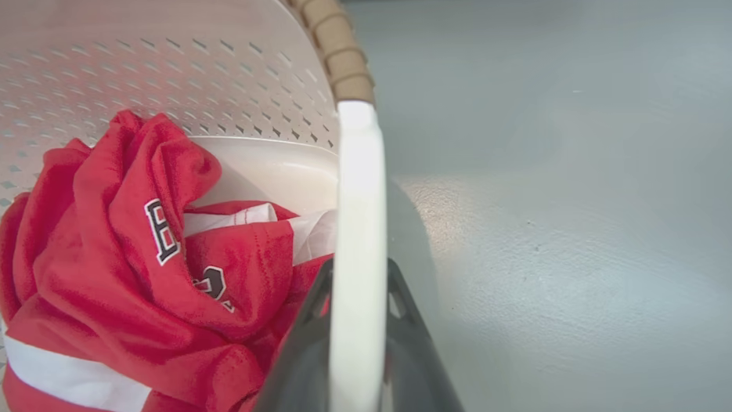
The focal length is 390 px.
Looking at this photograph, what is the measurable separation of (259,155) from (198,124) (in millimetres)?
34

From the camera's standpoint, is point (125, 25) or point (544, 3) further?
point (544, 3)

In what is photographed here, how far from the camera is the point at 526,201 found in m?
0.22

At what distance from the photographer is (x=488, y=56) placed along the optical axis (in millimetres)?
246

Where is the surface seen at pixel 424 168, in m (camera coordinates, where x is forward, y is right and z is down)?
(0.230, 0.034, -0.021)

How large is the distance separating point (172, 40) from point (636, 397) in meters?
0.28

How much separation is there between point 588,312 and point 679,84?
135 millimetres

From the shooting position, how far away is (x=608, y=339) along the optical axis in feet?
0.64

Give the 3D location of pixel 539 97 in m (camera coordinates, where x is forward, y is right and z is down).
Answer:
(0.233, 0.101, -0.063)

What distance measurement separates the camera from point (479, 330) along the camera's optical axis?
0.672ft

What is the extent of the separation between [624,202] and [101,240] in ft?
0.82

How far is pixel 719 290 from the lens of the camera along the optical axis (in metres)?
0.19

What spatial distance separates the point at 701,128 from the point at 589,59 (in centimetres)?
7.1

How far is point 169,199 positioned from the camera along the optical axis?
0.16 metres

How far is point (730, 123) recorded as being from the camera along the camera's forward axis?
204mm

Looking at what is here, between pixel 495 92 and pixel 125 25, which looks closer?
pixel 125 25

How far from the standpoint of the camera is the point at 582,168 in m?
0.22

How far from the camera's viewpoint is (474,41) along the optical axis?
251 millimetres

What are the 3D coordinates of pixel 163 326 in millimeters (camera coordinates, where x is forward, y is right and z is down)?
(140, -76, 45)

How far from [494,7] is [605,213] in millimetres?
142
